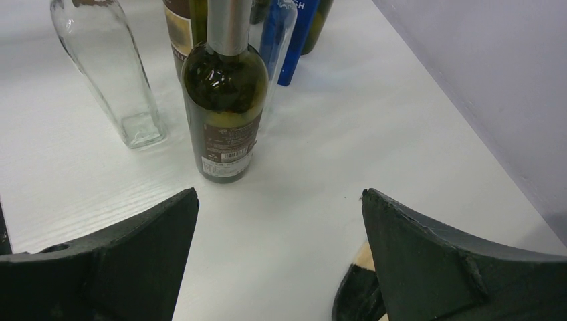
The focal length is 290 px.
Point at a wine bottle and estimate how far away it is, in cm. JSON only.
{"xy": [223, 73], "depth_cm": 21.6}
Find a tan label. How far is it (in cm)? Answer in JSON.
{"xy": [178, 23], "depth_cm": 32.2}
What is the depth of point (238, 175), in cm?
38.4
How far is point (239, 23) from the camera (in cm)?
18.4
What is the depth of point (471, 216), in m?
0.459
